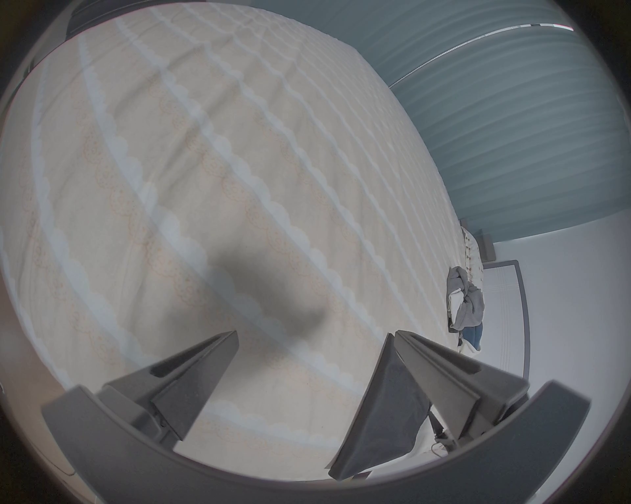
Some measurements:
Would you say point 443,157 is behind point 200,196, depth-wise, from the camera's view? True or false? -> True
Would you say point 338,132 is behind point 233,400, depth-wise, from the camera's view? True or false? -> True
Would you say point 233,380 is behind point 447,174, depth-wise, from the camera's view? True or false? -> False
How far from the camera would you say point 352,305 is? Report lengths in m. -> 0.190
